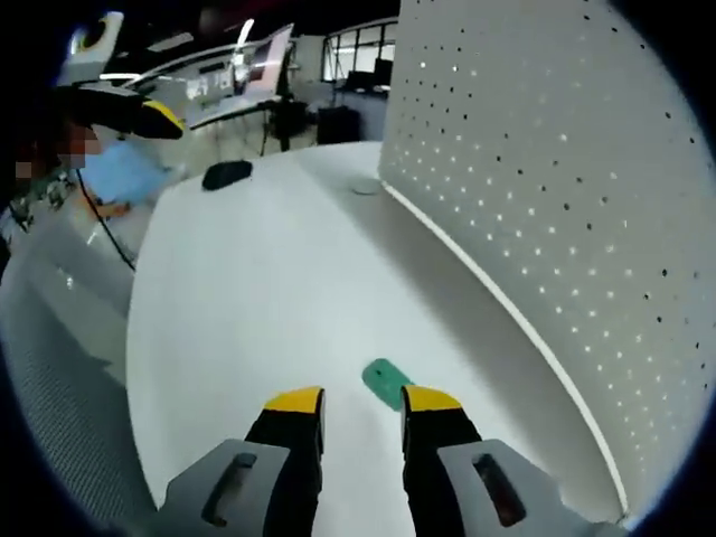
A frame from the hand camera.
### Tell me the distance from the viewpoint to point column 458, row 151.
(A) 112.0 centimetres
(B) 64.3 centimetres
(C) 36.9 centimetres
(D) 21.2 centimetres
(D) 21.2 centimetres

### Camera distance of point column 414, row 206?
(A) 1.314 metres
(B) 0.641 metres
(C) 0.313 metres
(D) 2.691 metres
(C) 0.313 metres

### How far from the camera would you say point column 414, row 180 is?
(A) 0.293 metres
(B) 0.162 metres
(A) 0.293 metres

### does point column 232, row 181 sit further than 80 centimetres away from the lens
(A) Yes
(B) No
(B) No

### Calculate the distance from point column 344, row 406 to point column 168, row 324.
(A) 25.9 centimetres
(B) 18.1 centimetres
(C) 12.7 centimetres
(B) 18.1 centimetres

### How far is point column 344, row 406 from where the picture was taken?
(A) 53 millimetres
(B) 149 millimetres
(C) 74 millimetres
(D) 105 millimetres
(B) 149 millimetres

